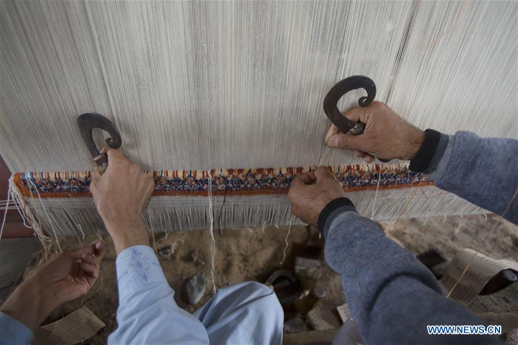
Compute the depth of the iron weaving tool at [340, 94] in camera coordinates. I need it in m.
0.616 metres

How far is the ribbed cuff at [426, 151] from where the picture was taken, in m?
0.638 metres

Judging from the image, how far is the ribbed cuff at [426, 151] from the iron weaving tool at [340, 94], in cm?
18.8 centimetres

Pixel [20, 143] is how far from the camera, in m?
0.664 metres

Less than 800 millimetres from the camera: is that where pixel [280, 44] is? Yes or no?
yes

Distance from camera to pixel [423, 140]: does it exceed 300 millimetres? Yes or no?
yes

